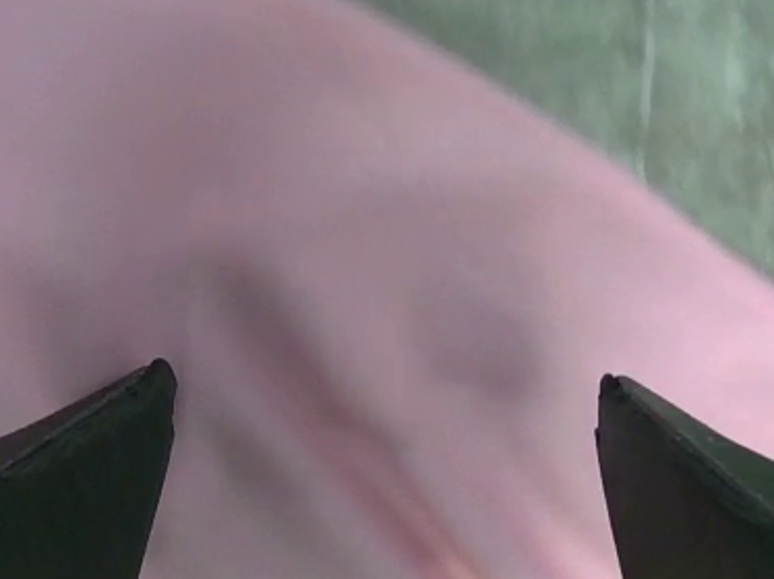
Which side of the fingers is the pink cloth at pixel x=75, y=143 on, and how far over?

Left by 5.5 centimeters.

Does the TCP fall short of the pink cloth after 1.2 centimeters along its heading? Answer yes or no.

Yes.

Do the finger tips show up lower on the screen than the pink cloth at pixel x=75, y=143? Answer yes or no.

Yes.

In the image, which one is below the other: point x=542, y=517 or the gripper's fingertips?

Point x=542, y=517.

